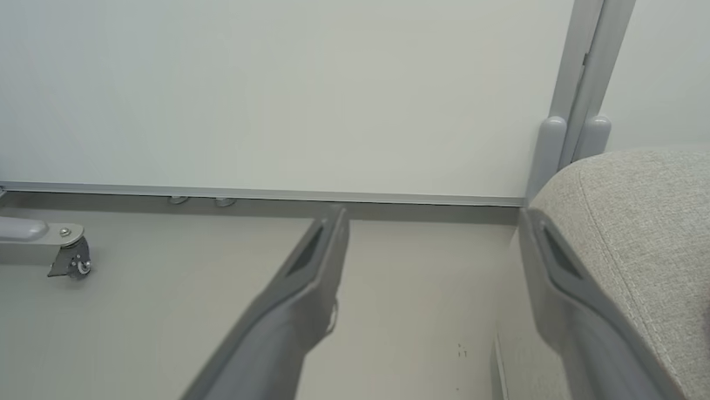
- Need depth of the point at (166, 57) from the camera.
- ~24.9 inches
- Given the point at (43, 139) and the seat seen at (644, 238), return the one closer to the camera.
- the seat seen at (644, 238)
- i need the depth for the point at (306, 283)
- ~3.4 inches
